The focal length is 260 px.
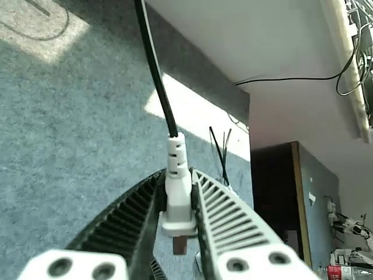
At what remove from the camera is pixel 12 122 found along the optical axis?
24.7cm

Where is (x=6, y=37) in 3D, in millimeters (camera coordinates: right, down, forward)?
(-177, -101, 258)

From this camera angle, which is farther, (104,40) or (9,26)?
(104,40)

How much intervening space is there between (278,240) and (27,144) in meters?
0.251

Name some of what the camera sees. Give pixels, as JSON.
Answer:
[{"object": "black cord", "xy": [154, 64]}]

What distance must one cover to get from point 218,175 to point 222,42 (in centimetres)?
25.4

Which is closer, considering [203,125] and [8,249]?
[8,249]

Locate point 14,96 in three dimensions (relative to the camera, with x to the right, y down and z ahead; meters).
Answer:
(-0.165, -0.042, 0.254)

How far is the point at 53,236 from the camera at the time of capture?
25.6cm

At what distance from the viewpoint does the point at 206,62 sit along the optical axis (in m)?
0.560

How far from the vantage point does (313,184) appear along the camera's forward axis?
43.15 inches

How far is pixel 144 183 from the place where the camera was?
0.387ft

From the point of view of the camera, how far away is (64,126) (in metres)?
0.288

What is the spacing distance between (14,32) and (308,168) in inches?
42.07

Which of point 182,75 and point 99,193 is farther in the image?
point 182,75

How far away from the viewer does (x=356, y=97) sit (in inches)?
24.14

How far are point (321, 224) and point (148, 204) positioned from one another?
1.183 meters

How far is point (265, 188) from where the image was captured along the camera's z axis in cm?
136.2
